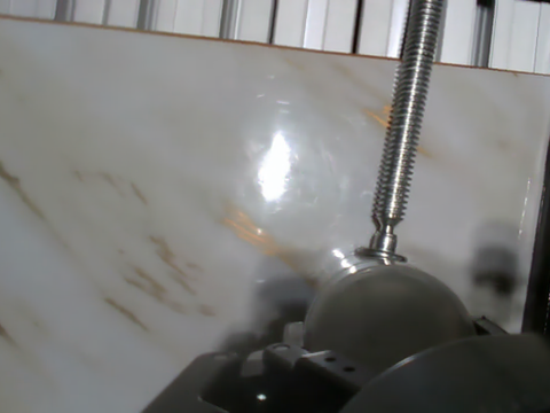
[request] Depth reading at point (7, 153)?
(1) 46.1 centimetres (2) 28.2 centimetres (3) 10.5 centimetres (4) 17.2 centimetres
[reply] 2
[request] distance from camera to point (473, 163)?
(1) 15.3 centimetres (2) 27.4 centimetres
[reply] 2
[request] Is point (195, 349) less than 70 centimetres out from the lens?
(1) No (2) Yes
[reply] 2
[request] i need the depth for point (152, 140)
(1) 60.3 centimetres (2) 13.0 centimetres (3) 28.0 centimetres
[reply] 3
